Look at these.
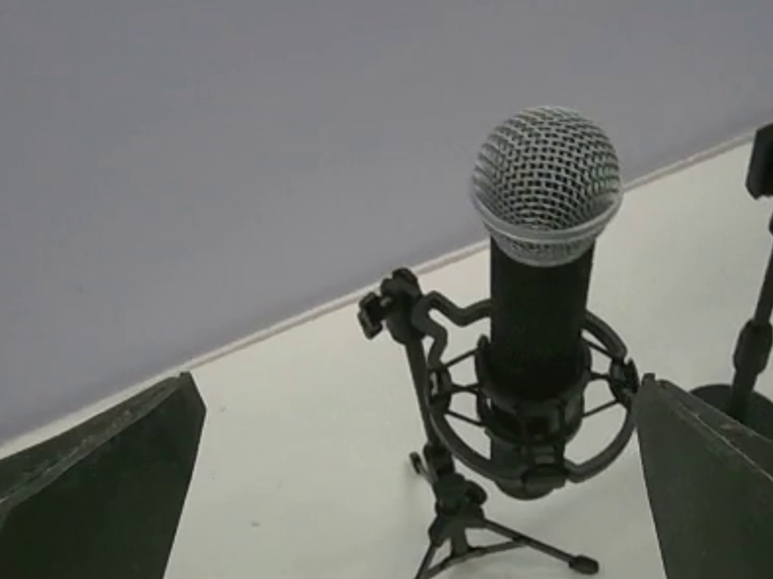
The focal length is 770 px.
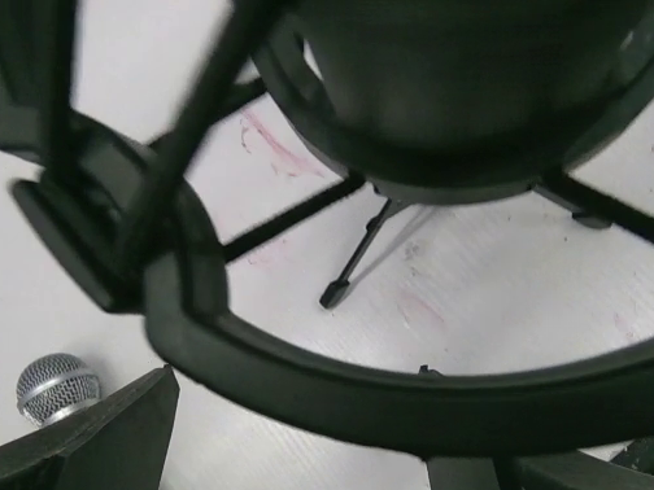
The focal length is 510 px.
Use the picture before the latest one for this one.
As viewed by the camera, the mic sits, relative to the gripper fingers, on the right.
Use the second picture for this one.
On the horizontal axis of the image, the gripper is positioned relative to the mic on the right.
